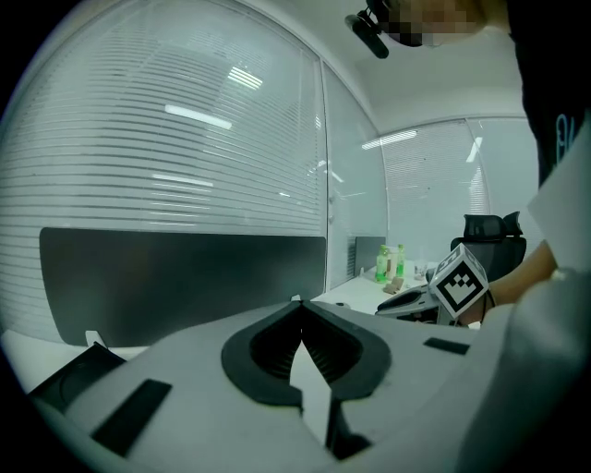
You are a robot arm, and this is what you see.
1. Quick one: the surface at column 212, row 283 nearer the lens than the surface at column 289, row 270? True or false?
True.
2. From this vantage point, how far off is the surface at column 306, row 273 in millimetres? No need to be exact.
469 mm.
3. I need to know: is the surface at column 388, row 212 over 950 mm from the camera? True or false?
True.
4. Estimate the camera's range to the surface at column 359, row 209. [millimetres] No need to be exact.
Estimated at 869 mm.
5. Say whether the surface at column 400, row 204 is located less than 2800 mm from the camera that shot this. True or false?
True.
6. How far is the surface at column 359, row 209 to the surface at column 289, row 270 in millimetres? No need to be exact.
It's about 683 mm.
